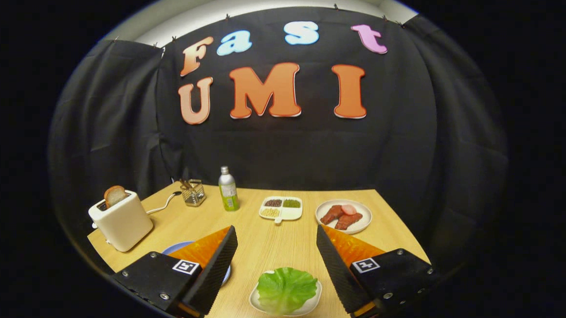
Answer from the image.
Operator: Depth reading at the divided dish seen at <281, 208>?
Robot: 53.4cm
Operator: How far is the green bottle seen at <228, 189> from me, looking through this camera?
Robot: 53.8cm
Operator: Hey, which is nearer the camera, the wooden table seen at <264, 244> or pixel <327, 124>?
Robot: The wooden table seen at <264, 244>
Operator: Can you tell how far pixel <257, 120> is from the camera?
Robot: 75.6cm
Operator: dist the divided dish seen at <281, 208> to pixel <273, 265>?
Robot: 25.8cm
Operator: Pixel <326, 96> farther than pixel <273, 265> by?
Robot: 37.3cm
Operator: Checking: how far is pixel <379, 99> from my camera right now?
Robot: 61.7cm
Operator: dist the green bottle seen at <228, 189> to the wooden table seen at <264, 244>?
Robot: 26.2cm
